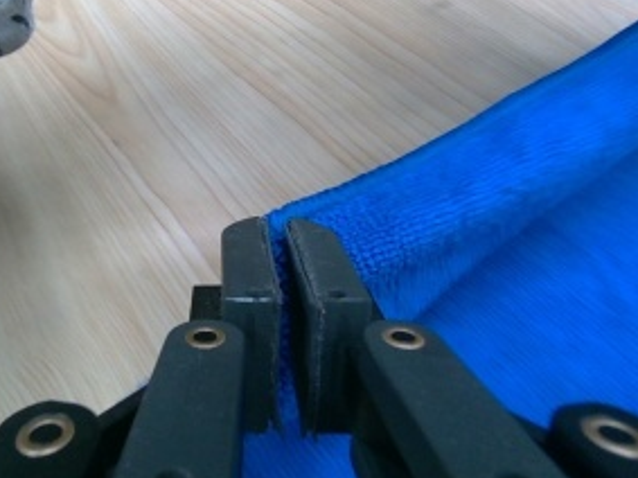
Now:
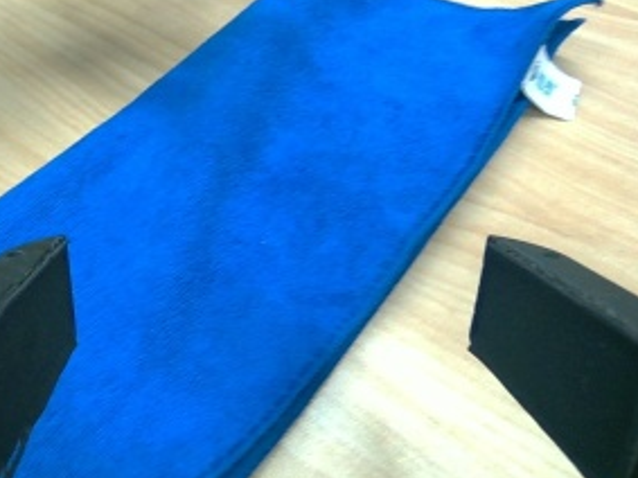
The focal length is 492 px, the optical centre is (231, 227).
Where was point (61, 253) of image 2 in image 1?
on the gripper
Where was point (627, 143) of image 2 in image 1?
out of view
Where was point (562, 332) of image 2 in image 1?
on the gripper
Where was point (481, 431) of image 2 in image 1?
out of view
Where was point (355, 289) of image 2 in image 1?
out of view
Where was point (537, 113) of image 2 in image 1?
out of view
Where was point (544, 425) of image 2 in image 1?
on the gripper
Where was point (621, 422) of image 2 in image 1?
on the gripper
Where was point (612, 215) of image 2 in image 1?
out of view
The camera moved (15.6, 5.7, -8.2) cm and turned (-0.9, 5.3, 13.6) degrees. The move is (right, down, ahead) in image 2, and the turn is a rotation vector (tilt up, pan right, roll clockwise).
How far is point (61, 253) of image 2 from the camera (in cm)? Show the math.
In image 1: it moves with the camera, so can't triangulate
Depth: about 9.1 cm
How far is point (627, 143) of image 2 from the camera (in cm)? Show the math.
In image 1: out of view, so can't triangulate
Depth: about 19.9 cm
